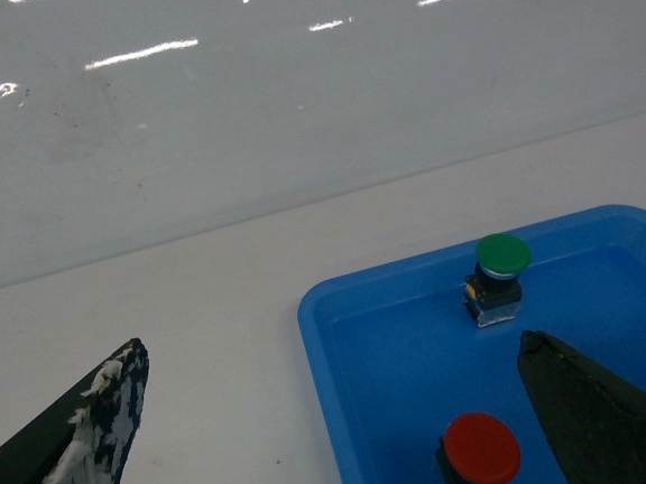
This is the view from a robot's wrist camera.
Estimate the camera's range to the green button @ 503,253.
33.2 cm
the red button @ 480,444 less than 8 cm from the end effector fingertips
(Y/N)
N
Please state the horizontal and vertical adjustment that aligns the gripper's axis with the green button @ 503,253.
Right by 14.2 cm, down by 9.9 cm
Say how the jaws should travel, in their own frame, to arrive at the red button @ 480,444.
Right by 8.8 cm, down by 14.0 cm, forward by 8.1 cm
